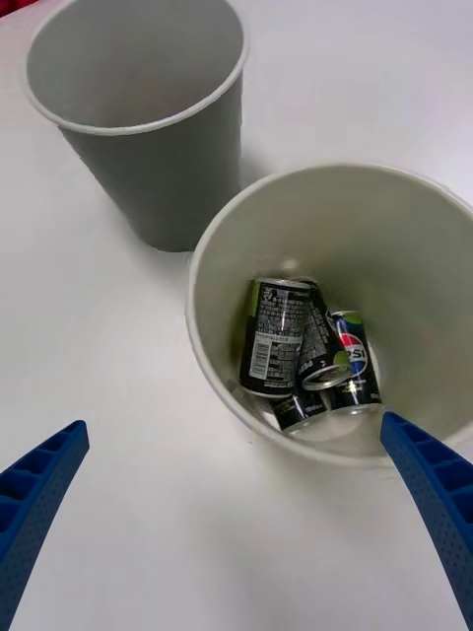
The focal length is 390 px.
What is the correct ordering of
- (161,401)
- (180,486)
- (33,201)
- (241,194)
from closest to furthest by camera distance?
(241,194) → (180,486) → (161,401) → (33,201)

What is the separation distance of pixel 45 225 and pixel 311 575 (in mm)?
546

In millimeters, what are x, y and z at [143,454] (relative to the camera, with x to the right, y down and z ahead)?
(-98, 150, 426)

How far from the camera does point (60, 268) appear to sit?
52.1 cm

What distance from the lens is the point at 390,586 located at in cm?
37.2

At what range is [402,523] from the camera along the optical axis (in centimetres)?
39.2

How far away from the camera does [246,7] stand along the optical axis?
27.58 inches

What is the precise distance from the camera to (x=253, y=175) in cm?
56.0

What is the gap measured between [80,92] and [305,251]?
0.284 m

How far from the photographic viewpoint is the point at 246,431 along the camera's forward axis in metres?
0.431

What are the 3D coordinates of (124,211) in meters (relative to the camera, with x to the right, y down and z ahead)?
(-0.130, -0.129, 0.465)

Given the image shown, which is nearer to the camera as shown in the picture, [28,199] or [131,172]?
[131,172]

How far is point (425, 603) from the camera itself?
36.6cm

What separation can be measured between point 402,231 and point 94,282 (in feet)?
1.242

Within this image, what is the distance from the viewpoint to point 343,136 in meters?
0.574

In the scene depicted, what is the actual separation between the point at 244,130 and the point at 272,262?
33.2 centimetres

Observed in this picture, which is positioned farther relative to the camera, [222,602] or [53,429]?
[53,429]

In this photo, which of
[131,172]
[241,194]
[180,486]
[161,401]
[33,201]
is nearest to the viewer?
[241,194]

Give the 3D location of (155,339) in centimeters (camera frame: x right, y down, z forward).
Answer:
(-9.5, 2.6, 47.8)

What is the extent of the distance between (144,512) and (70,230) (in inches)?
15.06

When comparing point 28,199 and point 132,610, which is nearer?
point 132,610

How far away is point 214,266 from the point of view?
283mm

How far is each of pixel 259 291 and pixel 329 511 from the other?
0.241 m
